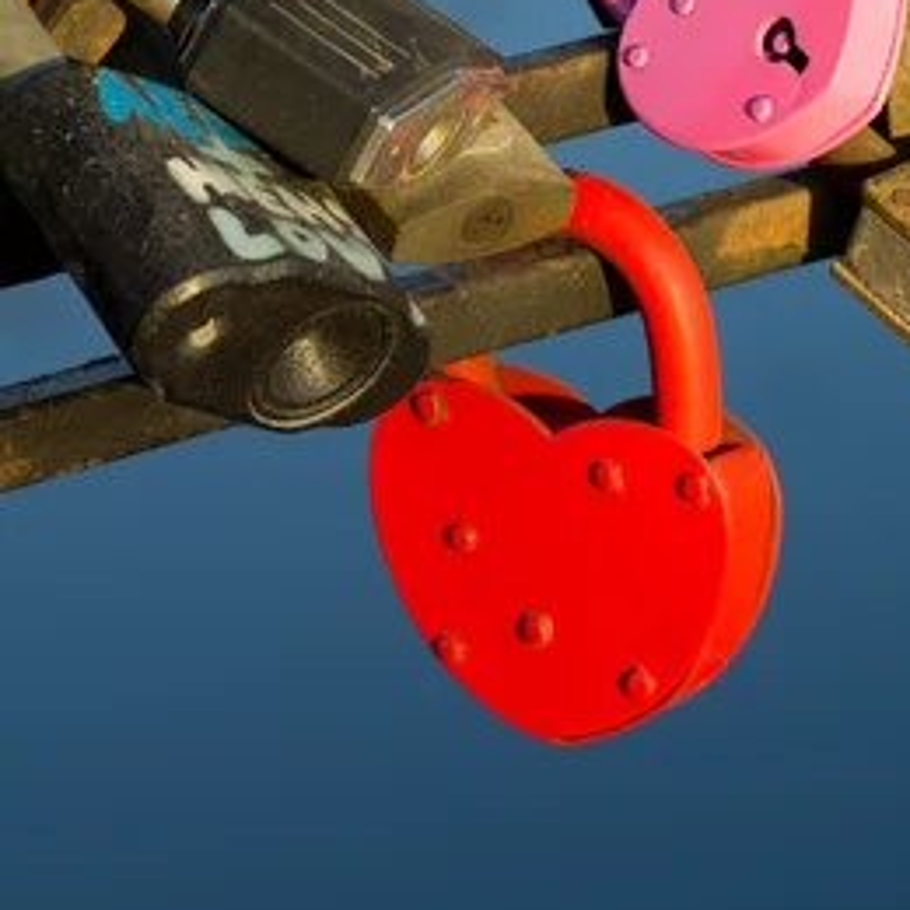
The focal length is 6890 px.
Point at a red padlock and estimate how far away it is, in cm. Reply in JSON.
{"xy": [582, 509], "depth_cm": 120.3}
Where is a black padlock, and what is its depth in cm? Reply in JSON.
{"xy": [337, 78], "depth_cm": 113.3}
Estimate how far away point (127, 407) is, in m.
1.140
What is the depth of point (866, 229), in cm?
122.4
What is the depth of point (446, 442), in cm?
121.3
